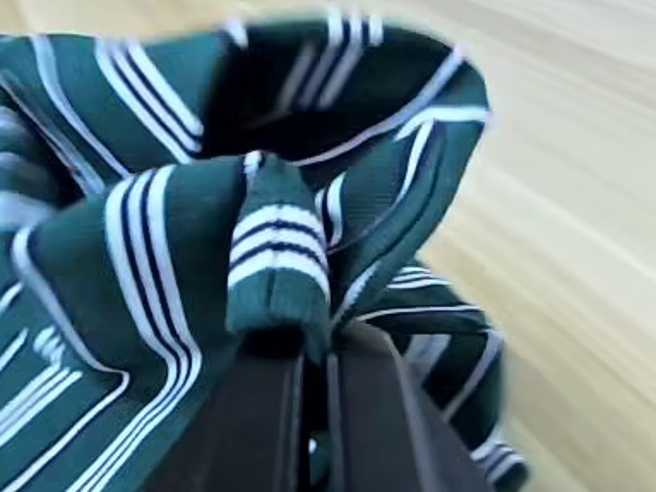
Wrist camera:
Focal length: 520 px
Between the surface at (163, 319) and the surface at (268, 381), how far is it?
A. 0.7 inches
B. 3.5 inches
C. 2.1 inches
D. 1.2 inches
C
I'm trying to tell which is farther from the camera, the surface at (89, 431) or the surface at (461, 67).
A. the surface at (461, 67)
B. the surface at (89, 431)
B
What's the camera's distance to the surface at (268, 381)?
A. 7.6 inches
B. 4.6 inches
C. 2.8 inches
C
